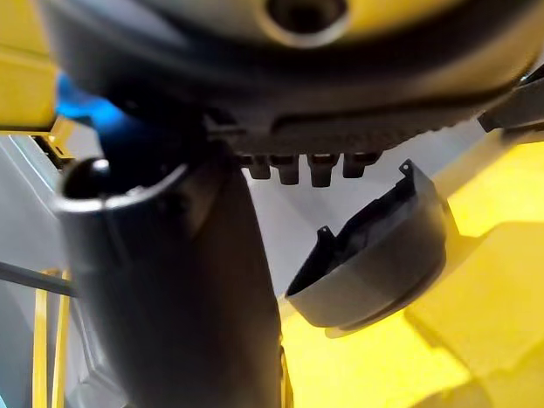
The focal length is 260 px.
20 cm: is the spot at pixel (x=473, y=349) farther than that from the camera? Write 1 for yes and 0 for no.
0
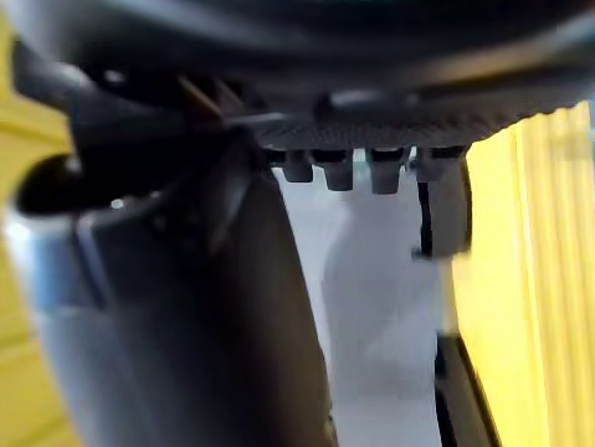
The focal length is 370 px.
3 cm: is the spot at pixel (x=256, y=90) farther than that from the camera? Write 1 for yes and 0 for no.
1
